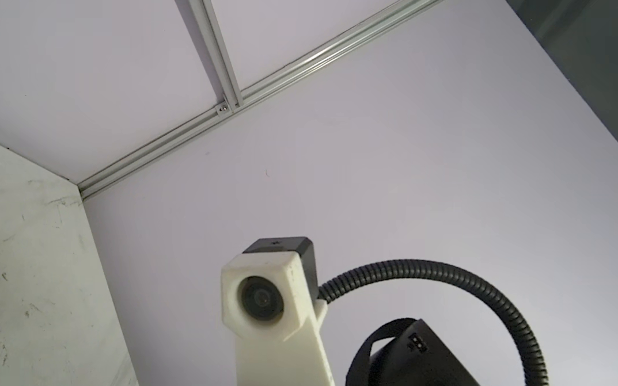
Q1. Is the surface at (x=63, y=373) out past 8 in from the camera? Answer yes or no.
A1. yes

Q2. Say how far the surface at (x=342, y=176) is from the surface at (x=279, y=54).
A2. approximately 10.2 in

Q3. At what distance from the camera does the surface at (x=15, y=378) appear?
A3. approximately 14.8 in

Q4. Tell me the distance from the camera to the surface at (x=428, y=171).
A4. approximately 32.5 in

